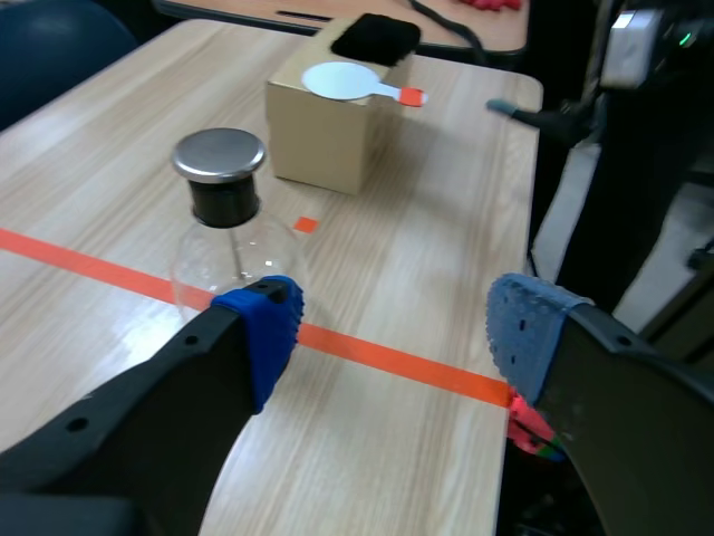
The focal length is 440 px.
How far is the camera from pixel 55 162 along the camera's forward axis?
46.7cm

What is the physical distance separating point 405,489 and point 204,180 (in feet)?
0.706

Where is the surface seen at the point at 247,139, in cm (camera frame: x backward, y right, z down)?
(-24.2, -6.3, -7.6)

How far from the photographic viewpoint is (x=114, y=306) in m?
0.350

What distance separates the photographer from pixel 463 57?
0.680 metres

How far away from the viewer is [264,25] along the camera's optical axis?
0.736 meters

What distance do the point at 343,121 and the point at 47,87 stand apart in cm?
43.7

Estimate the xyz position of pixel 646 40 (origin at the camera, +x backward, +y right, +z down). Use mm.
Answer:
(-302, 199, -164)

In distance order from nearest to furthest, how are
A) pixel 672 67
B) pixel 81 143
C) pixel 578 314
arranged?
pixel 578 314 → pixel 672 67 → pixel 81 143

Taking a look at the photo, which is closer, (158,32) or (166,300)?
(166,300)

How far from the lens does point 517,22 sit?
29.97 inches

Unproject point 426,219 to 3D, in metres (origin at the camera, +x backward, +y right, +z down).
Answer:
(-0.432, 0.065, -0.056)

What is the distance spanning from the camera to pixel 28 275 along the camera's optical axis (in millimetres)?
368

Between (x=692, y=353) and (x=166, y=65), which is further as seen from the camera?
(x=166, y=65)

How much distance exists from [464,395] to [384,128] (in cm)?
29.5

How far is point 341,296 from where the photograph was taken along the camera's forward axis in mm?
365

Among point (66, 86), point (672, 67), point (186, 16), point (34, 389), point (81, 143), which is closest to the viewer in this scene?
point (34, 389)

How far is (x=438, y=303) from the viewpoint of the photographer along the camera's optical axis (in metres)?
0.365

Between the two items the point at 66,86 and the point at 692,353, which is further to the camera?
the point at 66,86

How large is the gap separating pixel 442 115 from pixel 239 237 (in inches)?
15.44

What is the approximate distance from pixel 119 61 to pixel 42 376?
504 millimetres

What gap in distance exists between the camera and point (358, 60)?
1.400ft

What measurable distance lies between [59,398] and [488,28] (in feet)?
2.599
